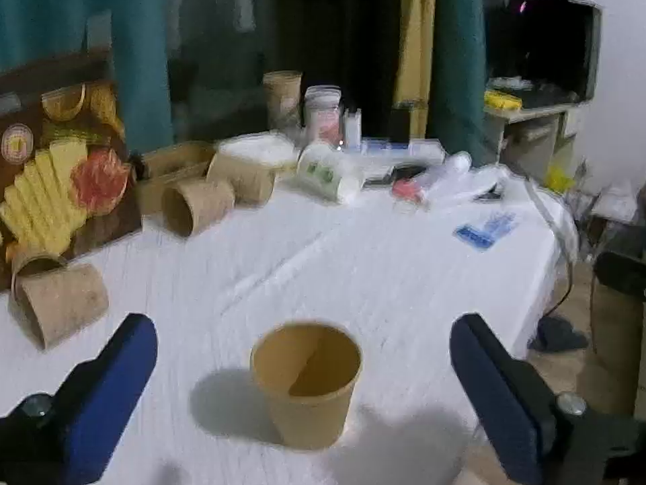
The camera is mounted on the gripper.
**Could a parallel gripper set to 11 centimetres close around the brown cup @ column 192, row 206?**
Yep.

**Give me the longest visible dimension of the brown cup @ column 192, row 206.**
About 10.4 centimetres.

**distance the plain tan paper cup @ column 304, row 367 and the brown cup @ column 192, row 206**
About 28.3 centimetres.

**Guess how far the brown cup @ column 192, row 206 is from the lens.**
About 50.7 centimetres.

